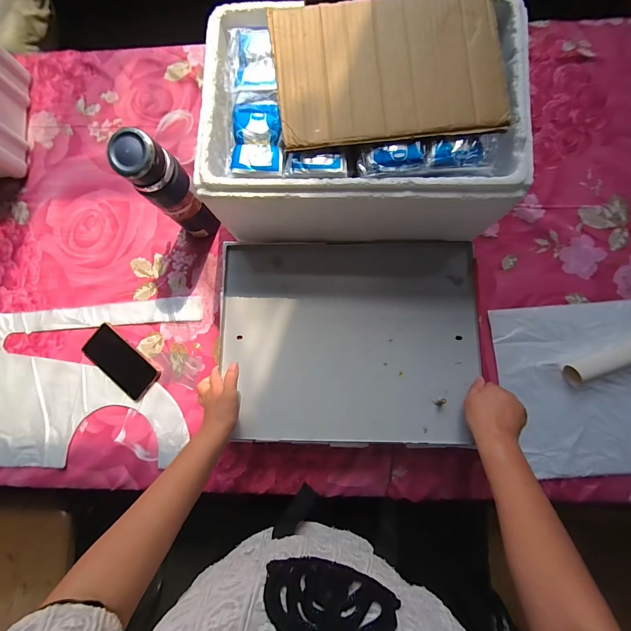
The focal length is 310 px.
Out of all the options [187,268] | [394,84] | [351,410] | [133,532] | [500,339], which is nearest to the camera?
[133,532]

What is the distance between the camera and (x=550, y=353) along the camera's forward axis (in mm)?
581

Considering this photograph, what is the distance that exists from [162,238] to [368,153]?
47.1cm

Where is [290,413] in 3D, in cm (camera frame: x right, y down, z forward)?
(-4.1, 16.0, 51.6)

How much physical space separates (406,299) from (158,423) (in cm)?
52.9

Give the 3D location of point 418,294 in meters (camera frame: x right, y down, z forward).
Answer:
(0.172, -0.036, 0.526)

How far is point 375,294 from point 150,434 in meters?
0.51

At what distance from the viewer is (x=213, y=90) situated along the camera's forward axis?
42.2 cm

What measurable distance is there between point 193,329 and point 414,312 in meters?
0.43

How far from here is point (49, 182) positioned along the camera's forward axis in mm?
680

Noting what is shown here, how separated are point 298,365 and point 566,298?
51.8 cm

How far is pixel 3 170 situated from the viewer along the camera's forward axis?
2.085 feet

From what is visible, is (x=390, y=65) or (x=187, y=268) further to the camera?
(x=187, y=268)

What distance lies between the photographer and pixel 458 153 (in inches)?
15.09

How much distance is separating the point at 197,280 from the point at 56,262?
302 millimetres

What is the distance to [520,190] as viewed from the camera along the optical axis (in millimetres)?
391

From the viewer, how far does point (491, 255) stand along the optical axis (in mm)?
607

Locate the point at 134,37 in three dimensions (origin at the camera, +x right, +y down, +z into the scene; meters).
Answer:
(-0.715, -1.099, 1.244)

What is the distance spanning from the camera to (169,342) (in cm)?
63.8

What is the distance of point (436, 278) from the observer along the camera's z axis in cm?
52.3

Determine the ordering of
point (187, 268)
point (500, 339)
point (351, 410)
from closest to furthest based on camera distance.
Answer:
point (351, 410)
point (500, 339)
point (187, 268)

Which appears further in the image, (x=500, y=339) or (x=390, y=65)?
(x=500, y=339)
